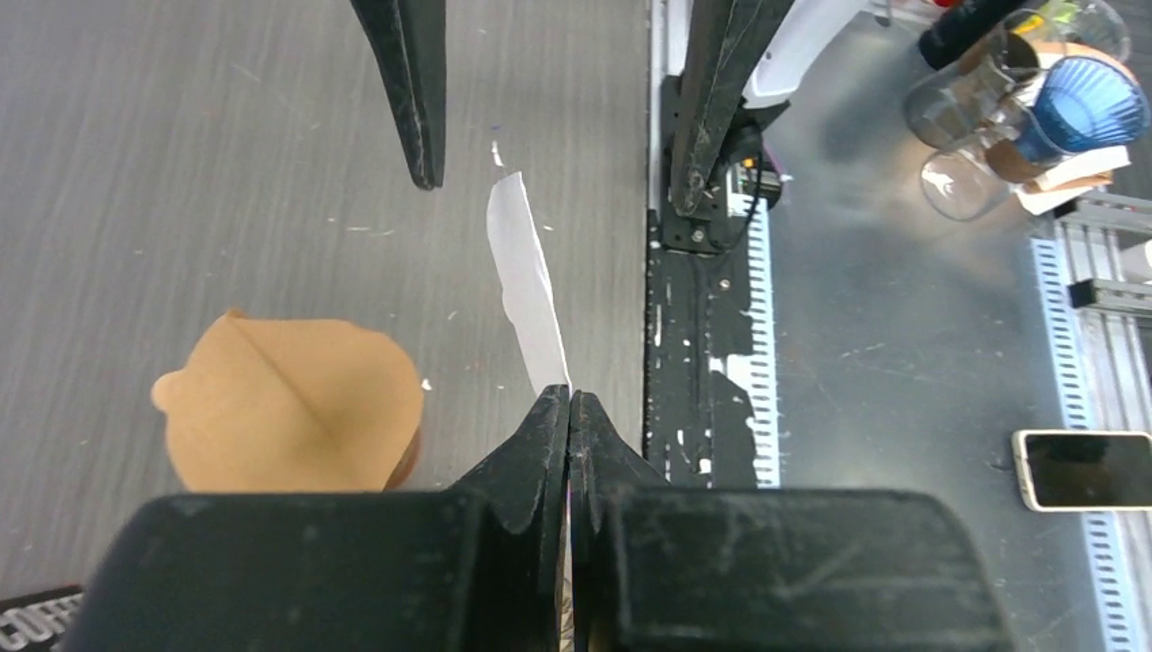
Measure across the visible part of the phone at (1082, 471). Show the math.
Actual size ≈ 8.2 cm
Endpoints: (1082, 431), (1082, 511)
Apparent size = 511 - 431 = 80 px
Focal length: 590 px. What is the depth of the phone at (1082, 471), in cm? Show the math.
Distance = focal length · actual size / apparent size = 590 · 8.2 / 80 = 60.5 cm
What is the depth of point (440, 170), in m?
0.169
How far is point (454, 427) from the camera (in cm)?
49.5
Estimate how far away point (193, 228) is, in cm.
49.3
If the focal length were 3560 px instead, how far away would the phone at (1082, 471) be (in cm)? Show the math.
Distance = focal length · actual size / apparent size = 3560 · 8.2 / 80 = 364.9 cm
